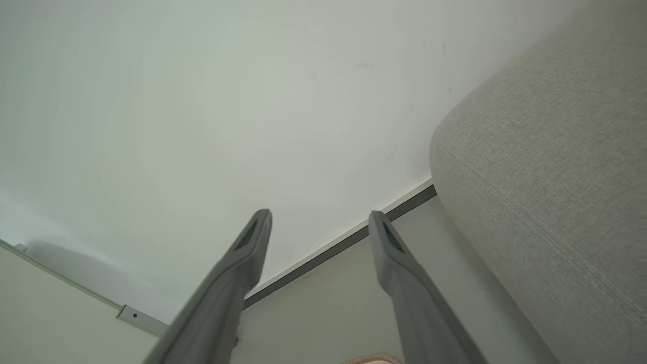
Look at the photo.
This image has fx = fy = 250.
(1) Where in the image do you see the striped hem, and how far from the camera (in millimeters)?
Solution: not found
(2) Tell me how far into the scene point (218, 251) sits, measured from the camera.
Solution: around 856 millimeters
(3) Tell me which of point (162, 108) and the seat located at (556, 176) sits nearer to the lens.
Solution: the seat located at (556, 176)
